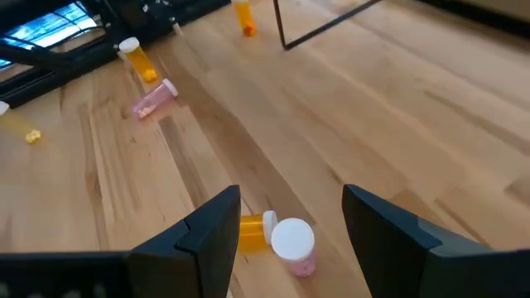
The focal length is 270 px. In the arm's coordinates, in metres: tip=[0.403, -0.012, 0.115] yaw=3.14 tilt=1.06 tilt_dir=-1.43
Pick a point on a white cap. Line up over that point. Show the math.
White cap: pixel (293, 236)
Spot straight below the gripper: (315, 248)
Gap right in the picture ≈ -0.012 m
Gap up in the picture ≈ 0.008 m
Picture right, in the arm's axes = (cos(yaw), sin(yaw)) = (cos(3.14), sin(3.14)) = (-1.000, 0.002)
Picture up, in the arm's axes = (-sin(yaw), cos(yaw)) = (-0.002, -1.000)
Move = gap right × picture right + gap up × picture up = -0.012 × (-1.000, 0.002) + 0.008 × (-0.002, -1.000) = (0.012, -0.008) m
New position = tip + move = (0.403, -0.012) + (0.012, -0.008) = (0.415, -0.020) m
Length of the move = √(0.012² + (-0.008)²) = 0.014 m
Lined up already (within 0.02 m)? 0.014 < 0.02, so yes
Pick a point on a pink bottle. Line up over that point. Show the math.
Pink bottle: pixel (164, 92)
Spot straight below the gripper: (315, 248)
Gap right in the picture ≈ -0.184 m
Gap up in the picture ≈ 0.235 m
Picture right, in the arm's axes = (cos(yaw), sin(yaw)) = (cos(3.14), sin(3.14)) = (-1.000, 0.002)
Picture up, in the arm's axes = (-sin(yaw), cos(yaw)) = (-0.002, -1.000)
Move = gap right × picture right + gap up × picture up = -0.184 × (-1.000, 0.002) + 0.235 × (-0.002, -1.000) = (0.184, -0.235) m
New position = tip + move = (0.403, -0.012) + (0.184, -0.235) = (0.587, -0.247) m
Length of the move = √(0.184² + (-0.235)²) = 0.298 m
Lined up already (within 0.02 m)? 0.298 ≥ 0.02, so no
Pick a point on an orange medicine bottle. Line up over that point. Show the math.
Orange medicine bottle: pixel (257, 226)
Spot straight below the gripper: (315, 248)
Gap right in the picture ≈ -0.049 m
Gap up in the picture ≈ 0.036 m
Picture right, in the arm's axes = (cos(yaw), sin(yaw)) = (cos(3.14), sin(3.14)) = (-1.000, 0.002)
Picture up, in the arm's axes = (-sin(yaw), cos(yaw)) = (-0.002, -1.000)
Move = gap right × picture right + gap up × picture up = -0.049 × (-1.000, 0.002) + 0.036 × (-0.002, -1.000) = (0.049, -0.036) m
New position = tip + move = (0.403, -0.012) + (0.049, -0.036) = (0.452, -0.048) m
Length of the move = √(0.049² + (-0.036)²) = 0.061 m
Lined up already (within 0.02 m)? 0.061 ≥ 0.02, so no
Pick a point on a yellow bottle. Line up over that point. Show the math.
Yellow bottle: pixel (129, 45)
Spot straight below the gripper: (315, 248)
Gap right in the picture ≈ -0.224 m
Gap up in the picture ≈ 0.289 m
Picture right, in the arm's axes = (cos(yaw), sin(yaw)) = (cos(3.14), sin(3.14)) = (-1.000, 0.002)
Picture up, in the arm's axes = (-sin(yaw), cos(yaw)) = (-0.002, -1.000)
Move = gap right × picture right + gap up × picture up = -0.224 × (-1.000, 0.002) + 0.289 × (-0.002, -1.000) = (0.223, -0.289) m
New position = tip + move = (0.403, -0.012) + (0.223, -0.289) = (0.626, -0.301) m
Length of the move = √(0.223² + (-0.289)²) = 0.365 m
Lined up already (within 0.02 m)? 0.365 ≥ 0.02, so no
